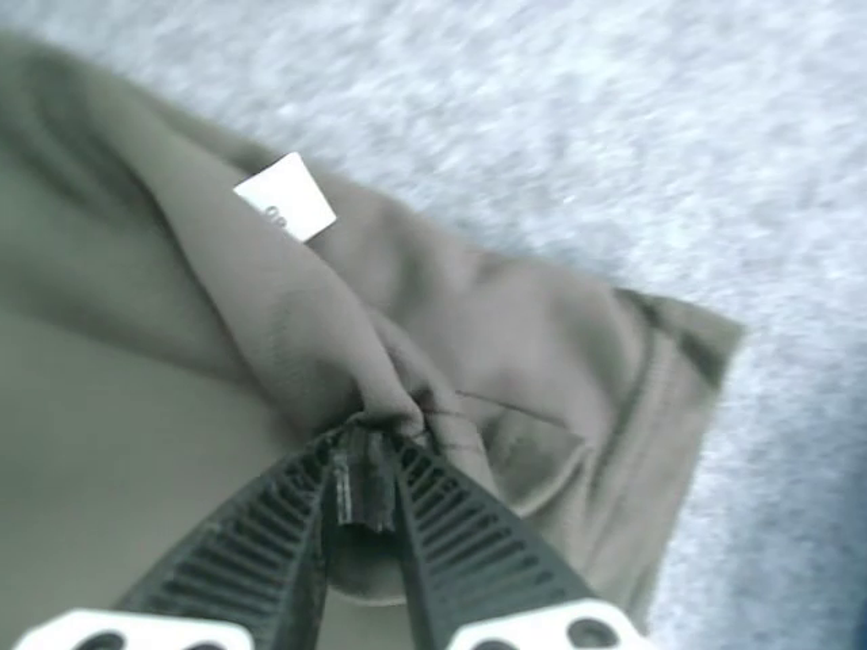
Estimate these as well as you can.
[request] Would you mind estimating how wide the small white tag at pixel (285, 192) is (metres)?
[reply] Maybe 0.013 m.
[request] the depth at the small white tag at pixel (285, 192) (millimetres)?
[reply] The depth is 139 mm.
